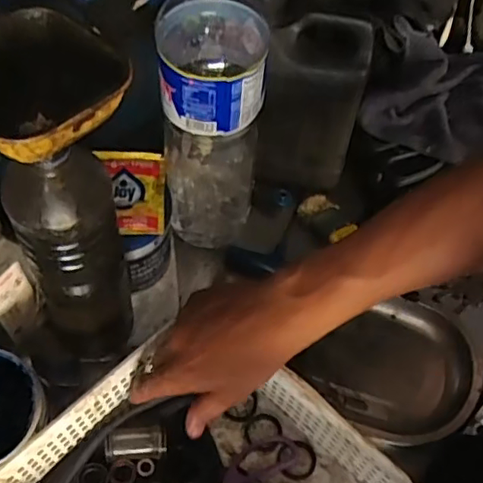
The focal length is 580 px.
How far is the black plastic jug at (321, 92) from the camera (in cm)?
60.9
